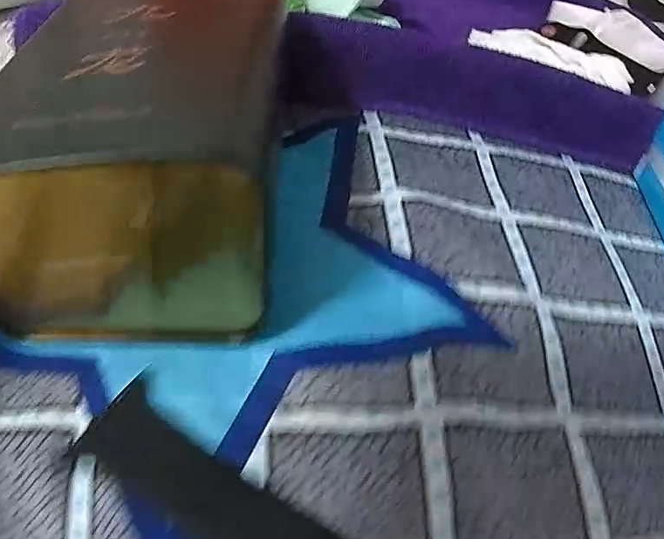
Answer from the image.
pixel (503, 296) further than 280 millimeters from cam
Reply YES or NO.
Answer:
NO
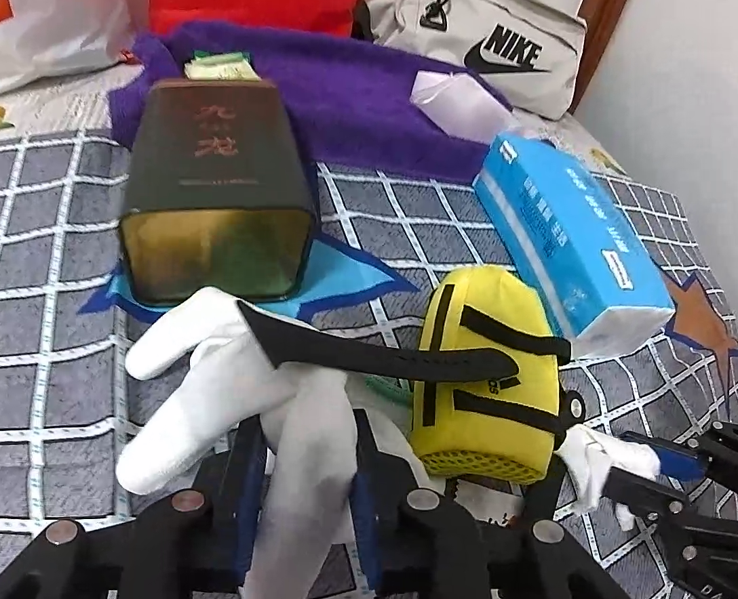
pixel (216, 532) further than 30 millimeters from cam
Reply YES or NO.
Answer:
YES
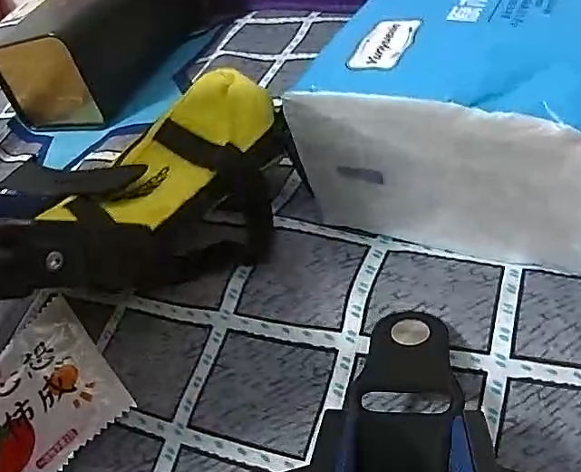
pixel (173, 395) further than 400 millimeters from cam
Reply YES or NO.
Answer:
NO
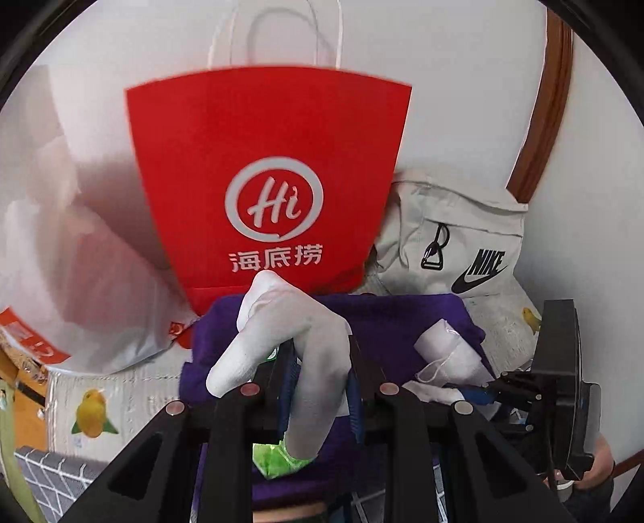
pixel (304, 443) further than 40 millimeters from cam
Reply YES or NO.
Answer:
YES
